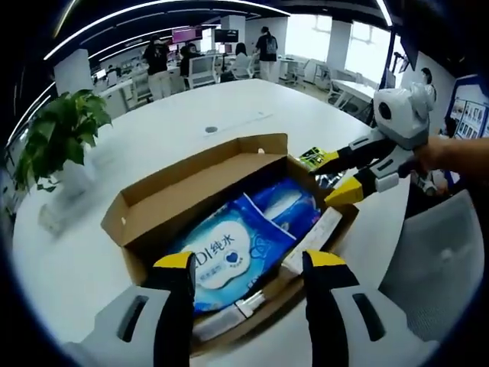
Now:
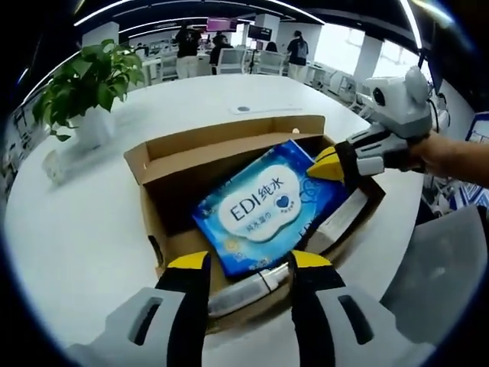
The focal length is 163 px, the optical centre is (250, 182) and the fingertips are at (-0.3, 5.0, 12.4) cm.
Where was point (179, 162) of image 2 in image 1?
[153, 212]
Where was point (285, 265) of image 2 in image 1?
[257, 294]
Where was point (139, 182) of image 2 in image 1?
[119, 244]
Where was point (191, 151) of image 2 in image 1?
[164, 192]
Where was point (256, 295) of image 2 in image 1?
[235, 321]
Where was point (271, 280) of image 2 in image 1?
[246, 309]
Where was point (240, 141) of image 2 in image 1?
[206, 174]
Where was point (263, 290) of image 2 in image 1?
[240, 317]
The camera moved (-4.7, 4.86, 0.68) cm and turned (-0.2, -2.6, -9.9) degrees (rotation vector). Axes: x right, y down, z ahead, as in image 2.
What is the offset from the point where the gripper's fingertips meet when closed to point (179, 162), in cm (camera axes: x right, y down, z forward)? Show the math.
In image 1: (153, 212)
Lens distortion: too large to triangulate
Estimated depth ≈ 20.6 cm
Right of the camera ≈ -9.6 cm
Down from the camera ≈ -2.7 cm
From the fingertips = (right, down, depth) − fingertips = (-9.6, -2.7, 20.6) − (-0.3, 5.0, 12.4) = (-9.3, -7.7, 8.2) cm
Between the fingers? no
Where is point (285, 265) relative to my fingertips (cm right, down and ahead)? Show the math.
In image 1: (257, 294)
Lens distortion: too large to triangulate
Estimated depth ≈ 17.4 cm
Right of the camera ≈ 4.2 cm
Down from the camera ≈ 10.0 cm
From the fingertips = (right, down, depth) − fingertips = (4.2, 10.0, 17.4) − (-0.3, 5.0, 12.4) = (4.5, 5.0, 5.0) cm
Between the fingers? no
